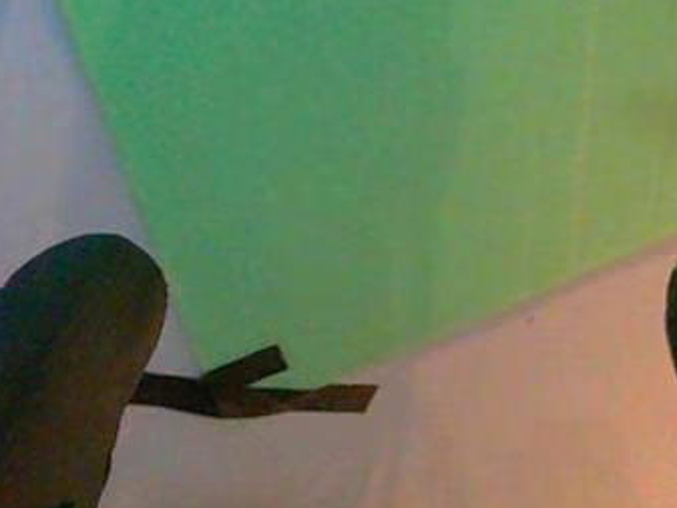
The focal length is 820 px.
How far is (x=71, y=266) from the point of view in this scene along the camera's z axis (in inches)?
3.43

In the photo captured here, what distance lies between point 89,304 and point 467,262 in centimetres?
29.3

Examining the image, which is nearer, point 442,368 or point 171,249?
point 171,249

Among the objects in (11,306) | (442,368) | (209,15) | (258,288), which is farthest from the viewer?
(442,368)

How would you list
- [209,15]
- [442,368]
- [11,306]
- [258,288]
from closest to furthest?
[11,306] < [209,15] < [258,288] < [442,368]

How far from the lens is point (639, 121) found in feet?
1.165

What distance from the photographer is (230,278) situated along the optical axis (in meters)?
0.311

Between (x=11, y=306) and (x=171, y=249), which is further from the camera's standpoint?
(x=171, y=249)

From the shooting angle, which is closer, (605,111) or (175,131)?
(175,131)

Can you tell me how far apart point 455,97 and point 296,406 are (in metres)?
0.157

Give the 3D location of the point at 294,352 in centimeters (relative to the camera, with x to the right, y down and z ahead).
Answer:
(-1.9, 4.1, 35.0)

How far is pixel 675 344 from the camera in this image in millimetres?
99

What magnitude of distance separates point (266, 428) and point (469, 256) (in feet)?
0.393

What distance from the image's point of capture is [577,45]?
1.036ft

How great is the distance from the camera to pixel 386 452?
0.433 metres

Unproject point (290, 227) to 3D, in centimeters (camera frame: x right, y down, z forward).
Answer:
(-1.8, -1.0, 30.9)

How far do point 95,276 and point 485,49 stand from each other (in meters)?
0.238

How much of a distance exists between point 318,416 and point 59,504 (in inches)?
12.60

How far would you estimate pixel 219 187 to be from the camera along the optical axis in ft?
0.937

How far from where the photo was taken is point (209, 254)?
0.986 ft

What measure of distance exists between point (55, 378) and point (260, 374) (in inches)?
11.02

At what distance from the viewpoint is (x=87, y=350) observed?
8.0 centimetres

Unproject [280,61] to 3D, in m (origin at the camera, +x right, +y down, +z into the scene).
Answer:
(-0.019, -0.063, 0.267)
